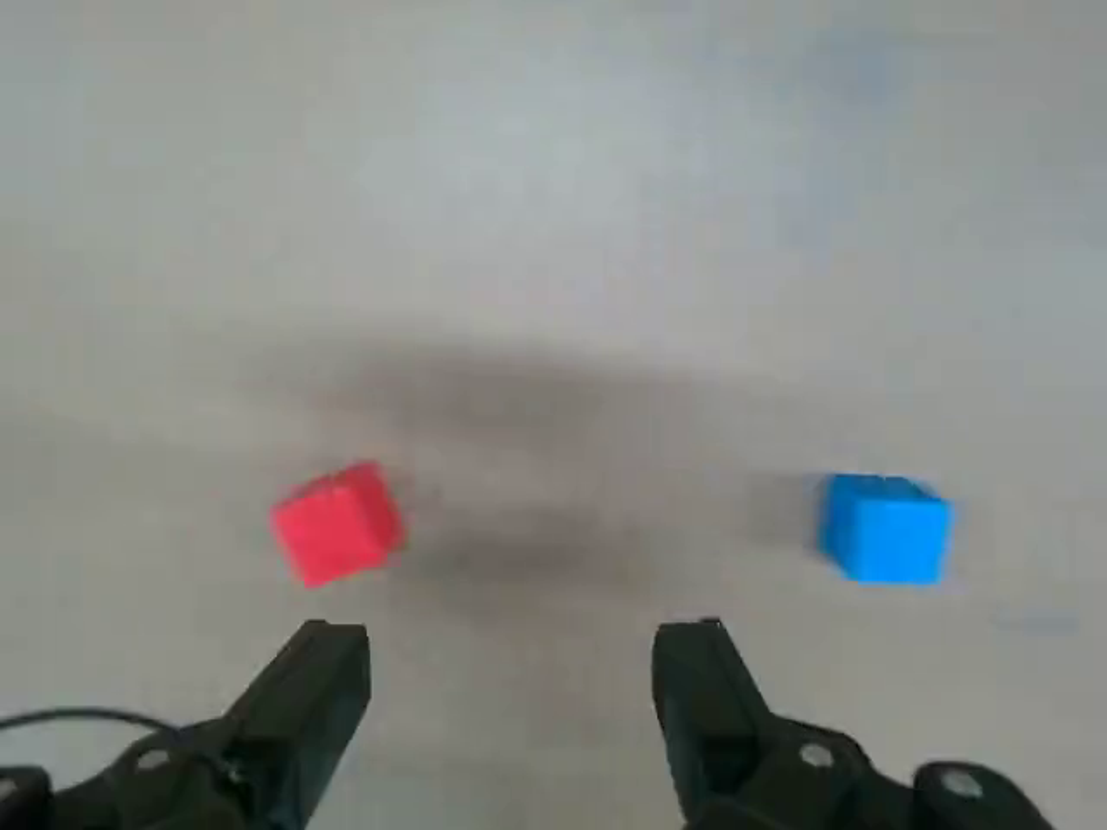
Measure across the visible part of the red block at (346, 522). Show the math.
Physical span ≈ 5.0 cm
Endpoints: (282, 548), (396, 502)
Span in the image = √((396 − 282)² + (548 − 502)²) = 123 px
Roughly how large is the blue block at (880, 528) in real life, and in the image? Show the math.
Physical span ≈ 5.3 cm
Endpoints: (817, 527), (951, 531)
Span in the image = √((951 − 817)² + (531 − 527)²) = 134 px
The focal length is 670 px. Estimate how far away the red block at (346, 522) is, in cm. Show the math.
Distance = focal length × physical span ÷ span in the image = 670 × 5.0 ÷ 123 = 27.2 cm
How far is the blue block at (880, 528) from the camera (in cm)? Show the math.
Distance = focal length × physical span ÷ span in the image = 670 × 5.3 ÷ 134 = 26.5 cm
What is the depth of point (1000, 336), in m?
0.274
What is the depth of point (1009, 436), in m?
0.285
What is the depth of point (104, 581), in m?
0.298
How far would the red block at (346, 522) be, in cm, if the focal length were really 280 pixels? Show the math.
Distance = focal length × physical span ÷ span in the image = 280 × 5.0 ÷ 123 = 11.4 cm
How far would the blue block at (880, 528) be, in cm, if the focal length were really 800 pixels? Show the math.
Distance = focal length × physical span ÷ span in the image = 800 × 5.3 ÷ 134 = 31.6 cm
